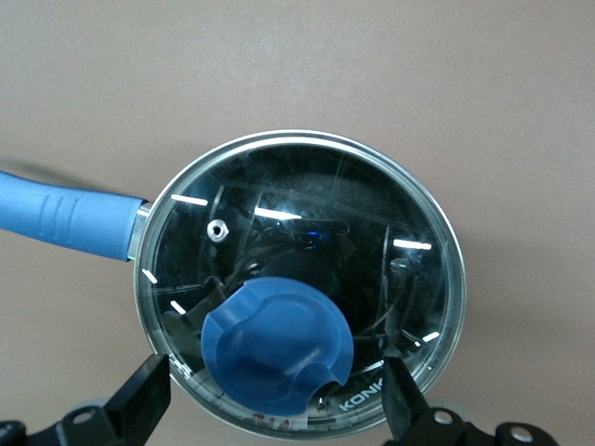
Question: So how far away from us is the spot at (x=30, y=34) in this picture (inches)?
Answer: 10.1 inches

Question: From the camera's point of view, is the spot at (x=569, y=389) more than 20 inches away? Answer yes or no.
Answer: No

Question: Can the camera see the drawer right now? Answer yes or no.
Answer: No

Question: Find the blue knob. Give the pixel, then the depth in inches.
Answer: (x=279, y=343), 5.7 inches

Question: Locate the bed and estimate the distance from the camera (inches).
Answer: No bed in view, so I can't say.

